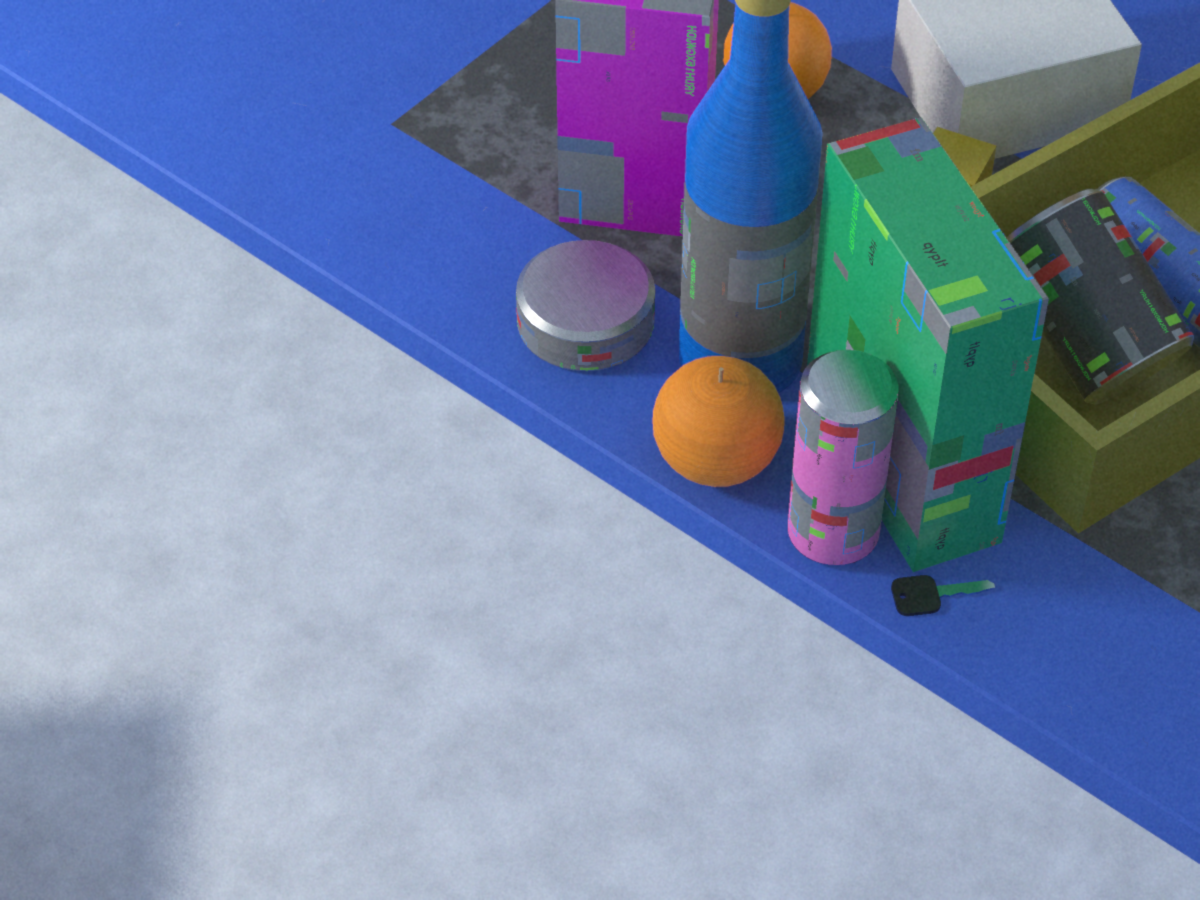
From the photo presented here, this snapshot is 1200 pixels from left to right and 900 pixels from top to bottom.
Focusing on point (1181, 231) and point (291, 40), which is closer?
point (1181, 231)

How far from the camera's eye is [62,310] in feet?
9.464

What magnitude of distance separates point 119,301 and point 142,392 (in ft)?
0.453

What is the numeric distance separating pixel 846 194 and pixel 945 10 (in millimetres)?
327

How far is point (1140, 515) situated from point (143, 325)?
1.566 m

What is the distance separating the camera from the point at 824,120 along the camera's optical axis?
175.7 centimetres

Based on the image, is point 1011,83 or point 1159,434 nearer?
point 1159,434

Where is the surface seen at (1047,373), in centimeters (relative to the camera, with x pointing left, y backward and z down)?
(-27.2, -160.9, -4.7)

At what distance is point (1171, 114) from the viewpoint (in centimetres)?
168.2

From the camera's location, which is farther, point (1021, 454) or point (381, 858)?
point (381, 858)

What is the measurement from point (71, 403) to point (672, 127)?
1337 millimetres

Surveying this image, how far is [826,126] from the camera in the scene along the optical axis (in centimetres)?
175.3

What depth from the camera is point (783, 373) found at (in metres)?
1.590

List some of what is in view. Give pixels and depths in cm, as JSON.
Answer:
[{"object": "box", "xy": [933, 330], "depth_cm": 137.7}]

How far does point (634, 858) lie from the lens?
2.442 meters

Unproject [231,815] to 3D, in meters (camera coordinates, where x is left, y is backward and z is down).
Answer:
(0.345, -2.472, 0.342)

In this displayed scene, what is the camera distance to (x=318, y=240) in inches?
66.35

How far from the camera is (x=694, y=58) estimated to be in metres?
1.570
